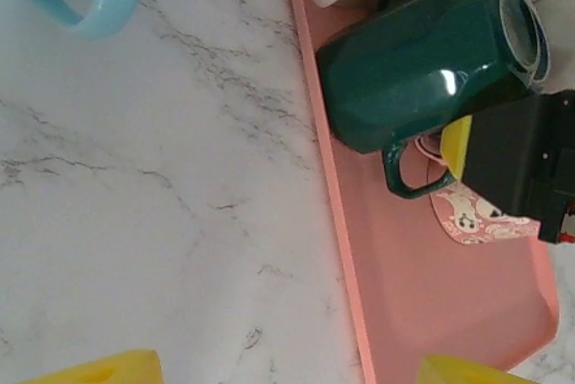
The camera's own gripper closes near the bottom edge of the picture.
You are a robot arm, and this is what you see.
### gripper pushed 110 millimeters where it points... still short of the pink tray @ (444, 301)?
yes

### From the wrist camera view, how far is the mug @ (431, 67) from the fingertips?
8.6 inches away.

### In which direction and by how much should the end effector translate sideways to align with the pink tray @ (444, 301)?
From here, 4.4 inches to the right.

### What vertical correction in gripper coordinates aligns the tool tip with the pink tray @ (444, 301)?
It's 6.6 inches down.

